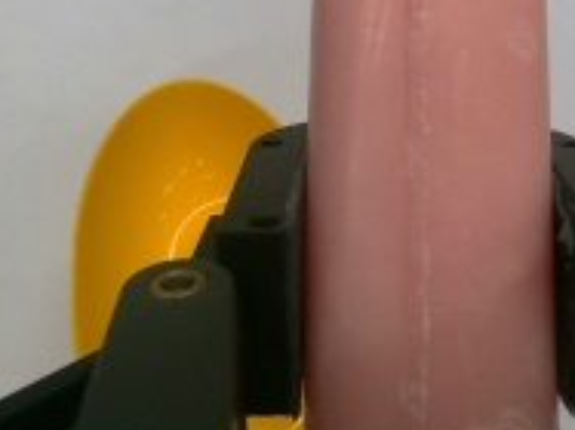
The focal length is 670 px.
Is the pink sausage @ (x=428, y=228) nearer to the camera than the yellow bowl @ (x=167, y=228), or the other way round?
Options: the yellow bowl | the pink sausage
the pink sausage

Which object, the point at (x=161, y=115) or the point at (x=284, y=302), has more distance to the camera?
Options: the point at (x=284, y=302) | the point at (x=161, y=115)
the point at (x=161, y=115)

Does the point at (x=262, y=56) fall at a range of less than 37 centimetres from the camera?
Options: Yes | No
Yes

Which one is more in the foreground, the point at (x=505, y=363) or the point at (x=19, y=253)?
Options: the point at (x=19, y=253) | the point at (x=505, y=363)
the point at (x=505, y=363)

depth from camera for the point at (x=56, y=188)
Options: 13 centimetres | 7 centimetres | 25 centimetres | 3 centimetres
25 centimetres

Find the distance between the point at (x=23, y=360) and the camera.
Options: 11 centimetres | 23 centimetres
23 centimetres

